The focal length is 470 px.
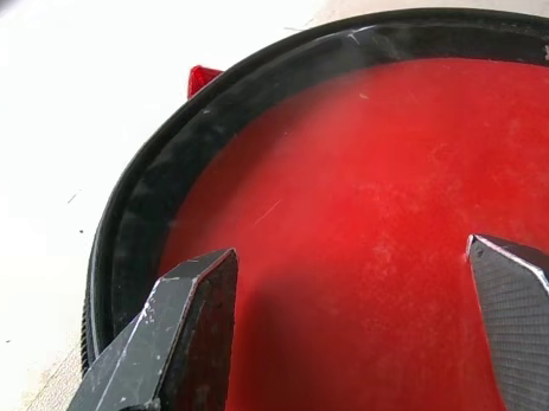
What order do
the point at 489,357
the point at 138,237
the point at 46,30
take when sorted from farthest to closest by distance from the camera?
the point at 46,30
the point at 138,237
the point at 489,357

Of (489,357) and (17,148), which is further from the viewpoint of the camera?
(17,148)

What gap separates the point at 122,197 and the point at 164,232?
0.013 metres

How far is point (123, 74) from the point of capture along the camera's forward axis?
0.167 m

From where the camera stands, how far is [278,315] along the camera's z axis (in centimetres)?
10.7

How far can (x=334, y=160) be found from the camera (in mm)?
133

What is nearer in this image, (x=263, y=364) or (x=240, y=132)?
(x=263, y=364)

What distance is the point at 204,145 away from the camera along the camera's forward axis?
134 mm

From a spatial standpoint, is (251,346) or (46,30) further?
(46,30)

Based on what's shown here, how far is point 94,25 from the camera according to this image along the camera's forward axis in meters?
0.188

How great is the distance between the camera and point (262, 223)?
0.405 feet

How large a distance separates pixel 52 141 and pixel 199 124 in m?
0.048

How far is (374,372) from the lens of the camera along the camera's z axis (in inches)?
3.80

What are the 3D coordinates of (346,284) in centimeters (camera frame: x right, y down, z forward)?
(1.7, 1.9, 10.9)

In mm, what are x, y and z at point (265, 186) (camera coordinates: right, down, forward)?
(-2, -5, 130)

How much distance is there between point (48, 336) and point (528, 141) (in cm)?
13.3

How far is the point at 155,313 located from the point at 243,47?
11.8cm

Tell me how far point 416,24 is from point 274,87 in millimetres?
51

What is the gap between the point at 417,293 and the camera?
106 mm

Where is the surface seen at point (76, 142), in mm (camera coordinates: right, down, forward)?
(-59, -19, 146)

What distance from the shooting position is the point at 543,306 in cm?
6.8

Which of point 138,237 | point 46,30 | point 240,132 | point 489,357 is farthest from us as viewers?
point 46,30
